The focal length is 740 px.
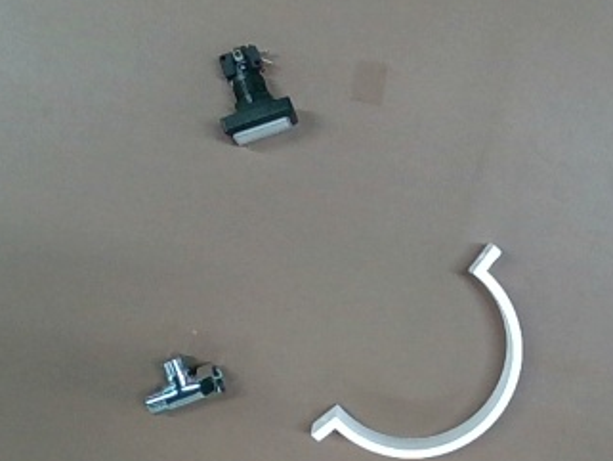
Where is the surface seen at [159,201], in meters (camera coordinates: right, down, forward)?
(-0.108, -0.020, 0.562)

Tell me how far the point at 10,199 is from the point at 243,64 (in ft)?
0.659

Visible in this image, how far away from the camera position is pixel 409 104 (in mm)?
549

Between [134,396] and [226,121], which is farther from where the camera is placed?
[134,396]

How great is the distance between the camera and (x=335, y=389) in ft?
1.834

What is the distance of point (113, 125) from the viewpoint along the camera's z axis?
1.842 ft

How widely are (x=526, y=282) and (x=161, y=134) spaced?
0.957 ft

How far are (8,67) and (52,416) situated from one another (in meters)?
0.260

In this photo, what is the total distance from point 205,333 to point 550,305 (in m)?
0.263

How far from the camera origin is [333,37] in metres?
0.551

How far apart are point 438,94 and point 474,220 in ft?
0.314

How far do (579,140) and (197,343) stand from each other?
0.323 m

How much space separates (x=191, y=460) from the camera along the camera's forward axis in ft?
1.861

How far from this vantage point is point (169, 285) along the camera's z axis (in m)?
0.563

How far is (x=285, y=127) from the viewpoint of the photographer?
1.781ft

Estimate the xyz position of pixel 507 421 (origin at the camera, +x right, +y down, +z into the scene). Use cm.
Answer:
(15.5, 14.8, 55.3)

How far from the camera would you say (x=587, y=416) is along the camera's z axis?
54.9 centimetres

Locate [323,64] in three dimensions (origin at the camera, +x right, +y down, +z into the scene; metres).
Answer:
(0.013, -0.119, 0.552)

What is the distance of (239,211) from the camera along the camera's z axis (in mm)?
559
